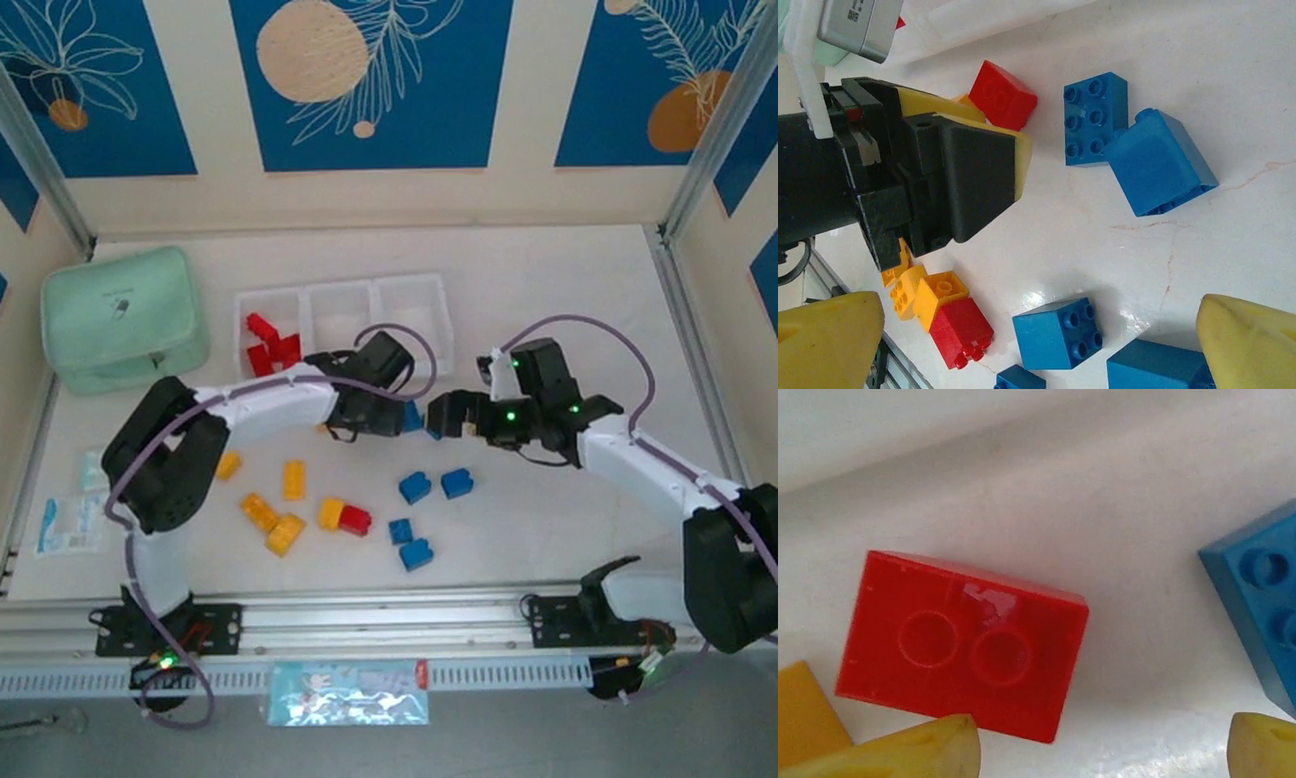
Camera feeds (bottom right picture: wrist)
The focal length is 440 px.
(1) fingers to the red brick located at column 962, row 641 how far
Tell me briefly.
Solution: Around 1.4 inches to the red brick located at column 962, row 641.
